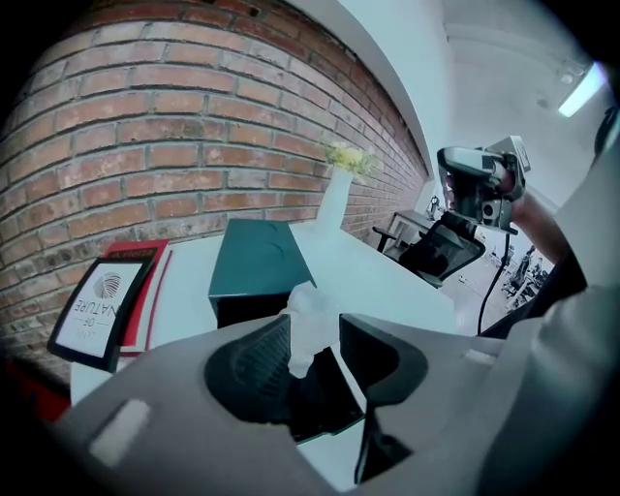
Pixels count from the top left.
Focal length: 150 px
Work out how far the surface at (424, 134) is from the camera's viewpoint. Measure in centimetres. around 72.1 centimetres
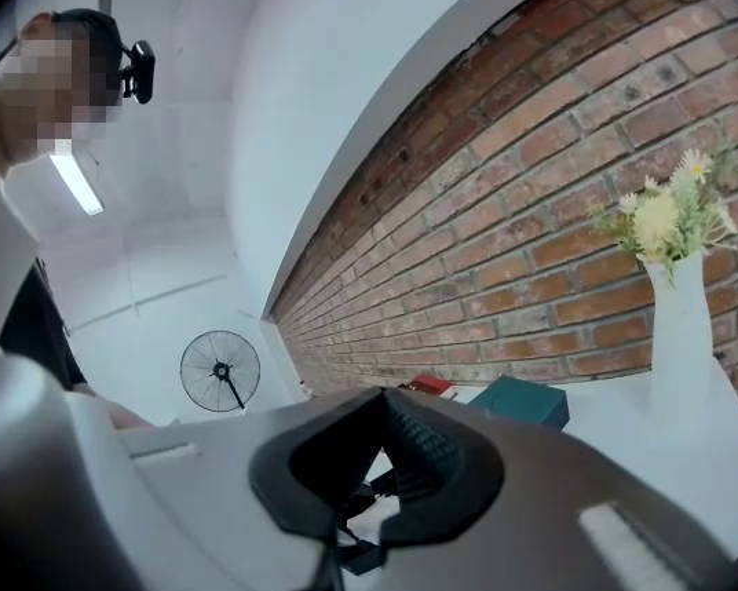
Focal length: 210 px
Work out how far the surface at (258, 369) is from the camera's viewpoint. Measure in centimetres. around 219.5 centimetres
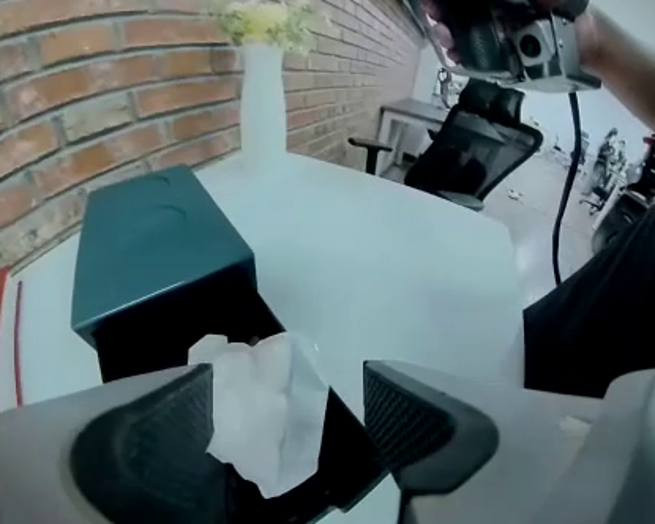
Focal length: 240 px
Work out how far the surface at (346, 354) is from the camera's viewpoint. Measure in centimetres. around 21.1 centimetres
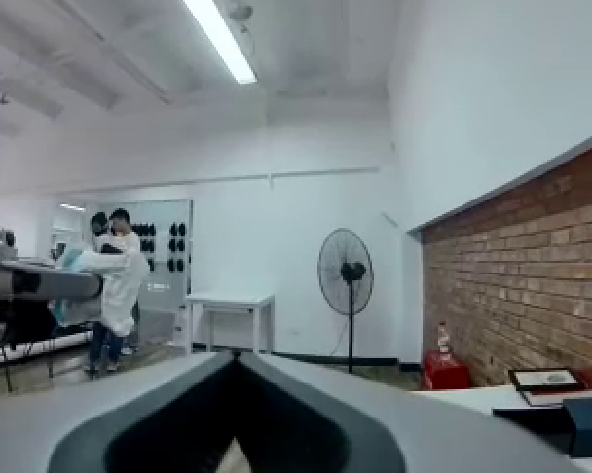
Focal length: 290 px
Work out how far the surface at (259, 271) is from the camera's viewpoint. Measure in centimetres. around 342.8 centimetres
